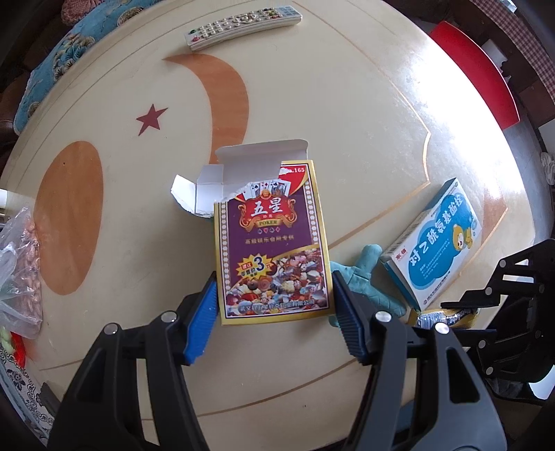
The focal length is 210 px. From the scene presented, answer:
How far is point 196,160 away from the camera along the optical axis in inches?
6.47

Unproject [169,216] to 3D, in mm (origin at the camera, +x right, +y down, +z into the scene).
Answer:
(-89, -6, 160)

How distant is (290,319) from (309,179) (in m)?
0.077

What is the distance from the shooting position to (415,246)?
0.136 meters

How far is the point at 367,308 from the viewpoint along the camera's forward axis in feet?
0.266

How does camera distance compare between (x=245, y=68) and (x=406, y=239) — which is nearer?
(x=406, y=239)

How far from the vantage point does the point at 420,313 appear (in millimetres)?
135

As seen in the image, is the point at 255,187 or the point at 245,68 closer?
the point at 255,187

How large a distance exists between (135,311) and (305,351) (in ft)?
0.508

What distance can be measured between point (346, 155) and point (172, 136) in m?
0.155

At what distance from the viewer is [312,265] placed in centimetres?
10.8

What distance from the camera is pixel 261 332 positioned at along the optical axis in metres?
0.152

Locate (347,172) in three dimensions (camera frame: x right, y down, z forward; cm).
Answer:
(5.6, -4.2, 16.4)

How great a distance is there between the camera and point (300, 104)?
0.170 metres

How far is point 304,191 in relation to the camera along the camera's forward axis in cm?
11.8

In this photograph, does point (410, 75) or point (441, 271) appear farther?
point (410, 75)

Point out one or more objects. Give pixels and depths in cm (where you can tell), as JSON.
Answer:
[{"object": "round cream table", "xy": [347, 121], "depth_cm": 16.8}, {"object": "red chair", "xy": [475, 72]}, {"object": "white remote control", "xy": [242, 25]}]

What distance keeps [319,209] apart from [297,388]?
0.511ft
